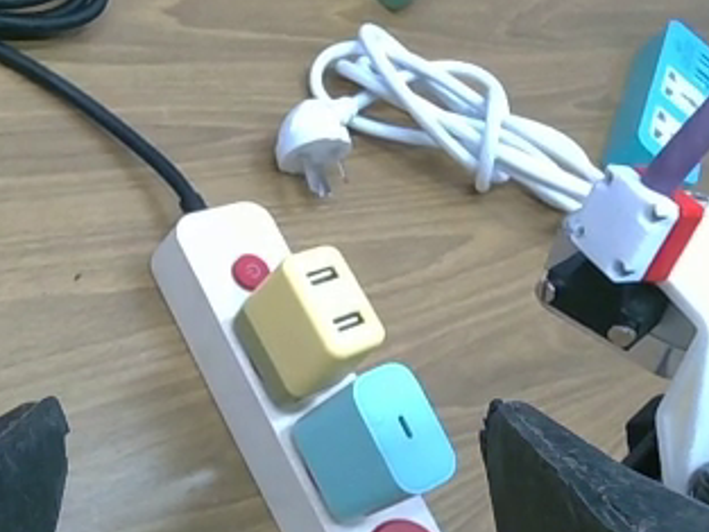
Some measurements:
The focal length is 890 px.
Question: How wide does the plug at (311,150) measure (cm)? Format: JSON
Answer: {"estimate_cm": 3.3}

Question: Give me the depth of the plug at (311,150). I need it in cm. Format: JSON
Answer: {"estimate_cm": 39.9}

